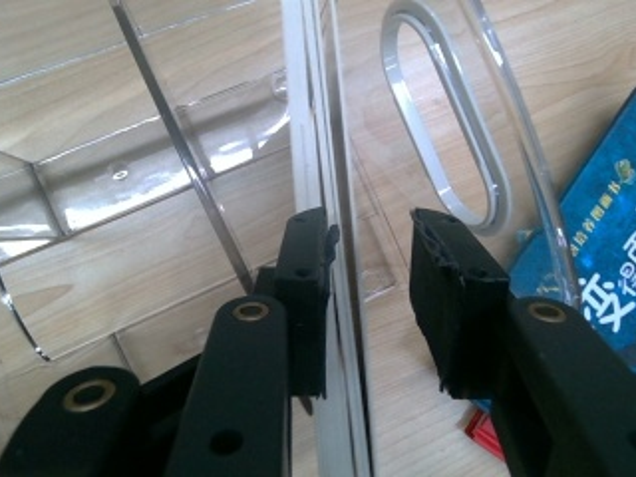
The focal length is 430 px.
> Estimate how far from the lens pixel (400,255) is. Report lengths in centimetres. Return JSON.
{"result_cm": 25.9}
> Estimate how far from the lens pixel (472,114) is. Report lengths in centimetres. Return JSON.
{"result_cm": 12.3}
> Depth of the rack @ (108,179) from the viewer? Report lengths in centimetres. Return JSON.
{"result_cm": 23.3}
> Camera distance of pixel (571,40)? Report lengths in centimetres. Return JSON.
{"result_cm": 27.8}
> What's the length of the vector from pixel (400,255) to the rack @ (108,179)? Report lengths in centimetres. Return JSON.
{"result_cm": 16.9}
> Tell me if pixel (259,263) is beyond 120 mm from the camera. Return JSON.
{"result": true}
